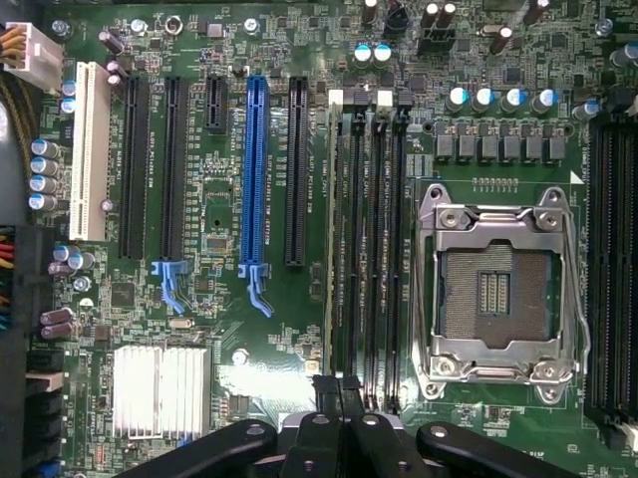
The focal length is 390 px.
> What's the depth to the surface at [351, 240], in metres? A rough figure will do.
It's 0.19 m away.
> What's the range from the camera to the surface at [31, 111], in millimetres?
That's 195 mm.
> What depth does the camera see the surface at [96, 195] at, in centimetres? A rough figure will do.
The surface at [96, 195] sits about 19 cm away.
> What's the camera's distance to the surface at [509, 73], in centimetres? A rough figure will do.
I'd say 19 cm.
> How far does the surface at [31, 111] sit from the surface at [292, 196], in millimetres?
Looks like 140 mm.
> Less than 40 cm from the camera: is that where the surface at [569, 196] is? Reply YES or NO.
YES
